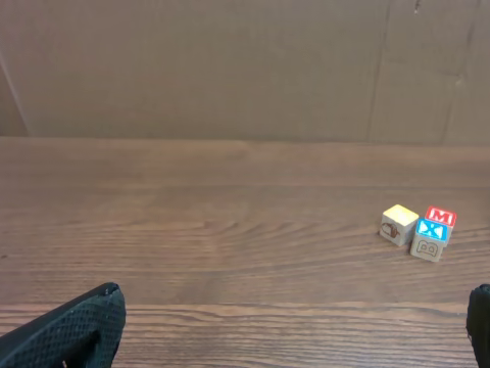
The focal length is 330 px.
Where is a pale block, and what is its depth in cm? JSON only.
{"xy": [399, 218], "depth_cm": 36.3}
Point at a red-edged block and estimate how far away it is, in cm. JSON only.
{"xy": [438, 215], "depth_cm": 37.1}
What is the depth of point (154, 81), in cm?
57.8
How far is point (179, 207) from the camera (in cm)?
42.0
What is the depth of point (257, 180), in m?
0.484
